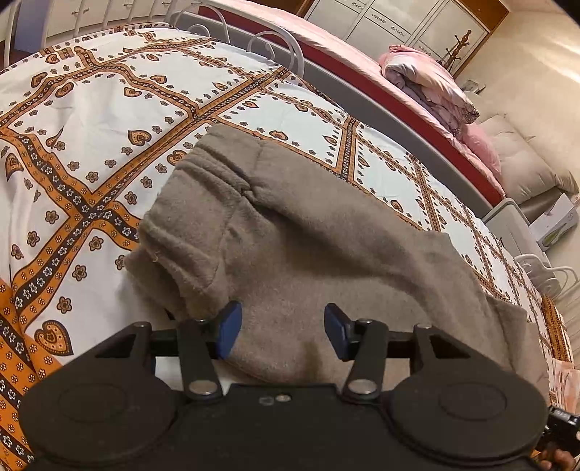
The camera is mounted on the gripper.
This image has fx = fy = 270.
Could you figure out which of the point at (332, 254) and the point at (336, 327) is farther away?
point at (332, 254)
Could you figure out which of the point at (218, 277) and the point at (262, 264) is farther away?
point at (262, 264)
Could you figure out which of the point at (82, 159) and the point at (462, 80) is farther away?
point at (462, 80)
How far off is the point at (426, 298) from whoever took this picture? (Unit: inches) Number only.
8.0
Between the point at (426, 298) and the point at (82, 159), what's the distance? (Unit: inches) Number only.
12.5
Please give distance of the point at (462, 80) from the point at (336, 327). (Unit: inches) Number only.
154.8
